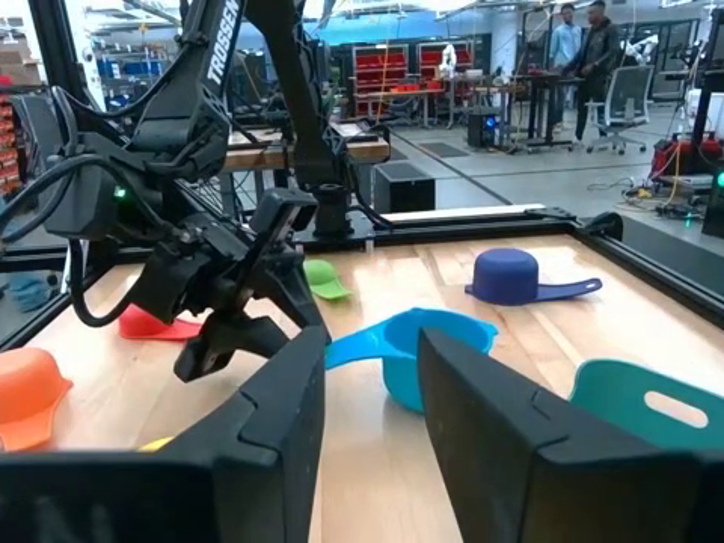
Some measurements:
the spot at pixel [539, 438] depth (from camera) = 6 centimeters
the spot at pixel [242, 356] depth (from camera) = 47 centimeters
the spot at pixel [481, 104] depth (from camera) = 509 centimeters
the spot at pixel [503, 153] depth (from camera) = 533 centimeters
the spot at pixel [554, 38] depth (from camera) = 468 centimeters
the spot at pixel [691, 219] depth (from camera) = 352 centimeters
